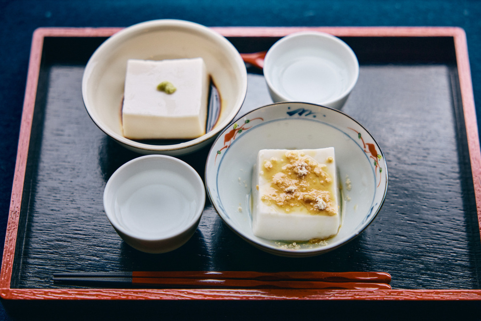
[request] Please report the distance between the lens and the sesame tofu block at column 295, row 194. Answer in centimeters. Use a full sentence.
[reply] From the viewpoint of this photo, the sesame tofu block at column 295, row 194 is 37.5 cm away.
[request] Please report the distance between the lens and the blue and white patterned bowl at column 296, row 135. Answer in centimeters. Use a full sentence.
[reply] From the viewpoint of this photo, the blue and white patterned bowl at column 296, row 135 is 40.6 cm away.
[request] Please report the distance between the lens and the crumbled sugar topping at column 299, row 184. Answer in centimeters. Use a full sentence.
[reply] From the viewpoint of this photo, the crumbled sugar topping at column 299, row 184 is 37.9 cm away.
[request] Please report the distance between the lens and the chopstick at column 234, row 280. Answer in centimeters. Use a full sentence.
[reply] From the viewpoint of this photo, the chopstick at column 234, row 280 is 37.3 cm away.
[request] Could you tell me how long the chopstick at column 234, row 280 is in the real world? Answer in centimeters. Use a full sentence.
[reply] The maximum extent of the chopstick at column 234, row 280 is roughly 22.7 cm.
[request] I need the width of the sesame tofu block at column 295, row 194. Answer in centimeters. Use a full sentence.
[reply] The estimated width of the sesame tofu block at column 295, row 194 is 5.7 cm.
